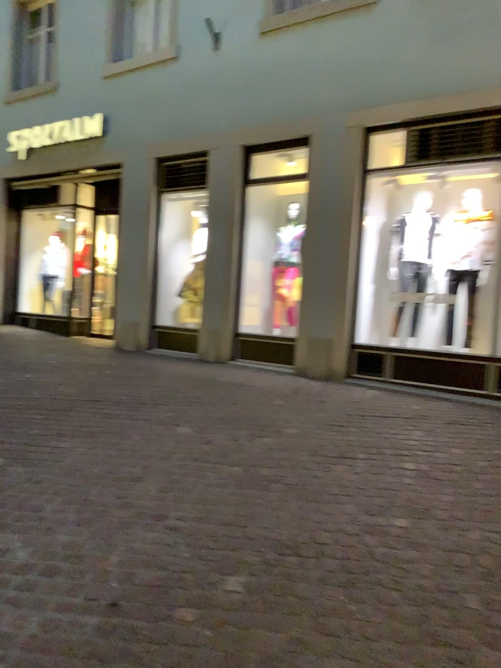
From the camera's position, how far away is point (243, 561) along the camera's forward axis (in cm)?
236

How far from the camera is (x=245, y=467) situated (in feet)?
11.1

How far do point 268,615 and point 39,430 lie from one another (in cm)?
242

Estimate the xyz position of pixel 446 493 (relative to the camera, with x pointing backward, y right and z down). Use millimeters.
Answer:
(-3070, 1092, 924)

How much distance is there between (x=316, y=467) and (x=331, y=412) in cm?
119

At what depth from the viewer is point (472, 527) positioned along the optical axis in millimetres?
2713

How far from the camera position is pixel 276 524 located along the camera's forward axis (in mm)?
2688

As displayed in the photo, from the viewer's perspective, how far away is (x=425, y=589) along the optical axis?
2199mm

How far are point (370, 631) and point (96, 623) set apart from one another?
963 millimetres

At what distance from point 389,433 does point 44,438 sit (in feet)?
7.93

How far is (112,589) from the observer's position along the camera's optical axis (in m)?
2.13

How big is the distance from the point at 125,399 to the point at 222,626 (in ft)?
9.76

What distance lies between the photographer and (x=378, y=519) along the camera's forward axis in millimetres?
2768

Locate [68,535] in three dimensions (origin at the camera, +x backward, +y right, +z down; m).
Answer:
(-2.53, -0.83, 0.95)

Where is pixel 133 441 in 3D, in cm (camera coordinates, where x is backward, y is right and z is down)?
(-376, -79, 78)

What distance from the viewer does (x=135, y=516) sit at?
8.94 ft

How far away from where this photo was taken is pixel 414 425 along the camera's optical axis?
167 inches
